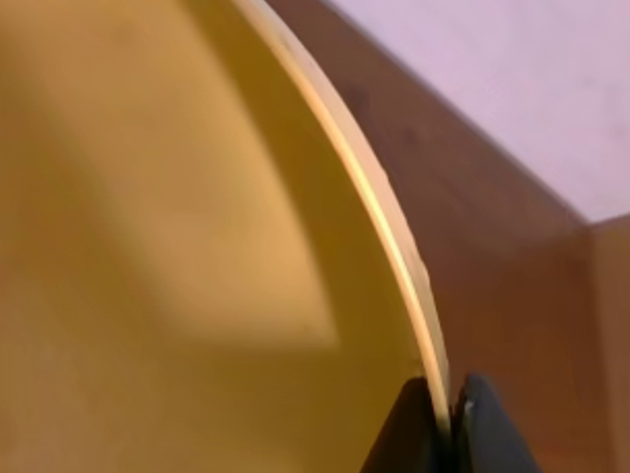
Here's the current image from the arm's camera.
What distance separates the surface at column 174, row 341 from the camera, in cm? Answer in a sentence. Measured from the camera, the surface at column 174, row 341 is 11.7 cm away.
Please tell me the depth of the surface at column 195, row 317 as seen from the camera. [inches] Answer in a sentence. The estimated depth of the surface at column 195, row 317 from the camera is 4.5 in.
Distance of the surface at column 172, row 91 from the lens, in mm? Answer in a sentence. From where the picture was taken, the surface at column 172, row 91 is about 103 mm away.
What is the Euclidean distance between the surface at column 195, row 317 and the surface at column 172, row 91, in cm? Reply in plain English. Straight-line distance, the surface at column 195, row 317 to the surface at column 172, row 91: 3.6 cm.
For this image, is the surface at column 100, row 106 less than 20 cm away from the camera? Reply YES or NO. YES.
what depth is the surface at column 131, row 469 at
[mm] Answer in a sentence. The surface at column 131, row 469 appears at a camera distance of 125 mm.
